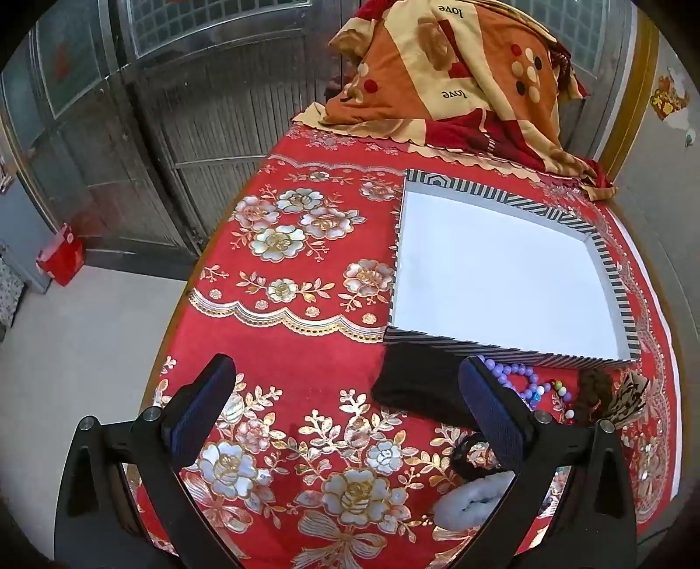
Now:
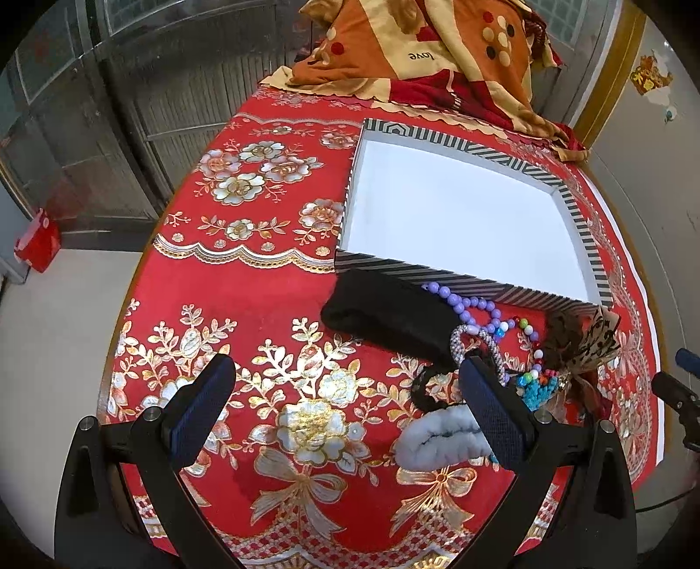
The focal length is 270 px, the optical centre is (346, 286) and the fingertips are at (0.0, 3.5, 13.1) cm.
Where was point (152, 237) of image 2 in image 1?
[187, 290]
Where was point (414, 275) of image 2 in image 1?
[461, 349]
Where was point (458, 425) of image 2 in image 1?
[495, 492]
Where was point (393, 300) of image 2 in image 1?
[442, 376]
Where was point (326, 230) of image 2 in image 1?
[371, 295]
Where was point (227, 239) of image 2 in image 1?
[269, 300]
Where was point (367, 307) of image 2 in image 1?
[415, 383]
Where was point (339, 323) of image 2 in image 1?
[388, 398]
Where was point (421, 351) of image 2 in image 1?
[463, 421]
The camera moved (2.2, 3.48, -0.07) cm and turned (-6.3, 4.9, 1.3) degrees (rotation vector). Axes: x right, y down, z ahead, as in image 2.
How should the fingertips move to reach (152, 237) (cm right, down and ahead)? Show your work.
In image 1: (187, 290)
Lens distortion: too large to triangulate
Depth by eye: about 23.2 cm
Right of the camera: about -20.8 cm
Down from the camera: about -5.2 cm
From the fingertips = (right, down, depth) - fingertips = (-20.8, -5.2, 23.2) - (0.0, 3.5, 13.1) = (-20.8, -8.7, 10.1) cm
Between the fingers? no
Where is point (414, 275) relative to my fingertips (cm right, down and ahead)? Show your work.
In image 1: (461, 349)
Lens distortion: too large to triangulate
Depth by eye: about 21.1 cm
Right of the camera = (x - centre x) * depth / focal length = (414 - 346) * 21.1 / 270 = 5.3 cm
Down from the camera = (y - centre y) * depth / focal length = (275 - 286) * 21.1 / 270 = -0.9 cm
From the fingertips = (right, down, depth) - fingertips = (5.3, -0.9, 21.1) - (0.0, 3.5, 13.1) = (5.3, -4.4, 8.0) cm
Between the fingers? no
